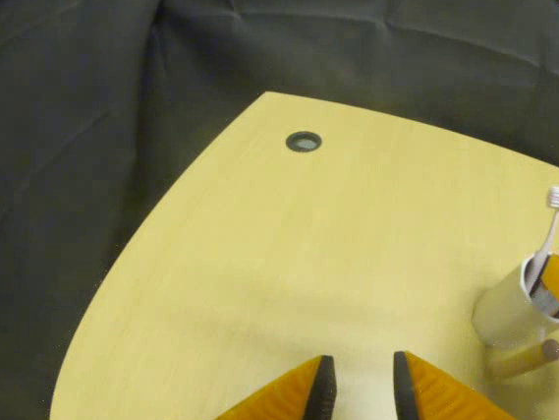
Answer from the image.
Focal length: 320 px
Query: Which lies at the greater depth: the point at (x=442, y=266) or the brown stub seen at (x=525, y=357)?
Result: point at (x=442, y=266)
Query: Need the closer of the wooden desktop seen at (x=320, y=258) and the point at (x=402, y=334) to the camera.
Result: point at (x=402, y=334)
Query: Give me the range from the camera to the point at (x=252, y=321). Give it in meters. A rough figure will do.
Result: 0.32
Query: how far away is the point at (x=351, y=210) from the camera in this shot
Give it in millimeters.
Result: 421
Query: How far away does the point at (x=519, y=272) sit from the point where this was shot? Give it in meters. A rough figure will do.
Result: 0.23
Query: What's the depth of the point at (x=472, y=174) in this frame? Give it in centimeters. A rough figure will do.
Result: 46
